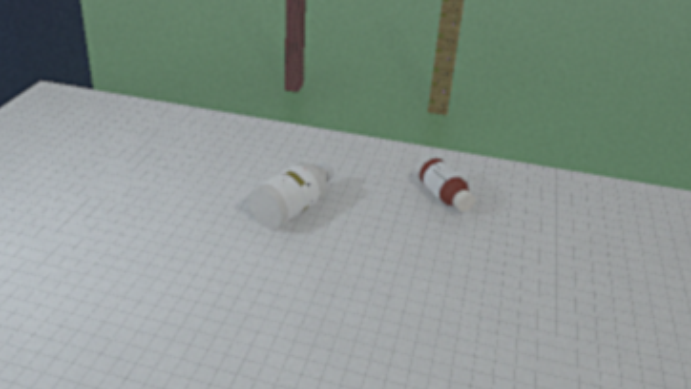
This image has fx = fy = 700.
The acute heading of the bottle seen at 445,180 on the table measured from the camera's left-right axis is 64 degrees.
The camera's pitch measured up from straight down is 56 degrees.
